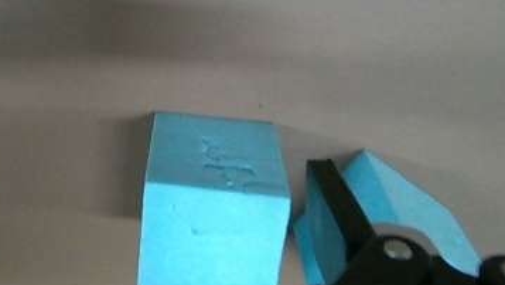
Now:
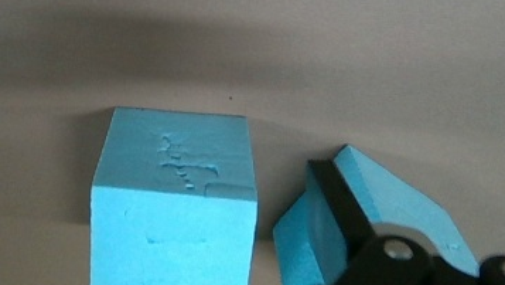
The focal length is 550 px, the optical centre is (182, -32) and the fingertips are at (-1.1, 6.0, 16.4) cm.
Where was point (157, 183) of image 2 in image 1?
[202, 181]
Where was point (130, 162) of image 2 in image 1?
[176, 162]
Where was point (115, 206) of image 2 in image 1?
[164, 200]
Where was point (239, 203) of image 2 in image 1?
[274, 200]
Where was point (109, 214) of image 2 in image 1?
[159, 208]
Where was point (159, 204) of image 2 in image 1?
[203, 200]
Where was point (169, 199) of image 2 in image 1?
[212, 195]
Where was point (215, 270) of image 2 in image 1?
[251, 259]
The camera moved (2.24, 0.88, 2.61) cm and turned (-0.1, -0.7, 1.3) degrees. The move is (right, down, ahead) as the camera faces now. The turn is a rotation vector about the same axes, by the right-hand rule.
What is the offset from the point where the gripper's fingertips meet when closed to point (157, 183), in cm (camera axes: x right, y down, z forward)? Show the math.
Match in image 1: (202, 181)
Lens distortion: small
Corrected for the turn = (202, 181) rotated by (0.1, 0.7, -1.3) degrees = (214, 179)
Shift in x = 214 - 157 = 57 px
Pixels from centre = 214 - 182 = 32 px
Depth = (focal length * move right - pixels from centre * move ahead) / shift = (550 * 2.24 - 32 * 2.61) / 57 = (1232 - 83.52) / 57 = 1148.48 / 57 = 20.1 cm
Right of the camera = (x - centre x) * depth / focal length = (157 - 182) * 20.1 / 550 = -0.9 cm
Down from the camera = (y - centre y) * depth / focal length = (183 - (-32)) * 20.1 / 550 = 7.9 cm
From the fingertips = (right, down, depth) - fingertips = (-0.9, 7.9, 20.1) - (-1.1, 6.0, 16.4) = (0.2, 1.9, 3.7) cm
If I closed now, would that point be between the fingertips? no
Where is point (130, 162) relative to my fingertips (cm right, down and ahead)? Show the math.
Match in image 1: (176, 162)
Lens distortion: small
Corrected for the turn = (176, 162) rotated by (0.1, 0.7, -1.3) degrees = (187, 161)
Shift in x = 187 - 130 = 57 px
Pixels from centre = 187 - 182 = 5 px
Depth = (focal length * move right - pixels from centre * move ahead) / shift = (550 * 2.24 - 5 * 2.61) / 57 = (1232 - 13.05) / 57 = 1218.95 / 57 = 21.4 cm
Right of the camera = (x - centre x) * depth / focal length = (130 - 182) * 21.4 / 550 = -2.0 cm
Down from the camera = (y - centre y) * depth / focal length = (162 - (-32)) * 21.4 / 550 = 7.5 cm
From the fingertips = (right, down, depth) - fingertips = (-2.0, 7.5, 21.4) - (-1.1, 6.0, 16.4) = (-0.9, 1.5, 5.0) cm
If I closed now, would that point be between the fingertips? no
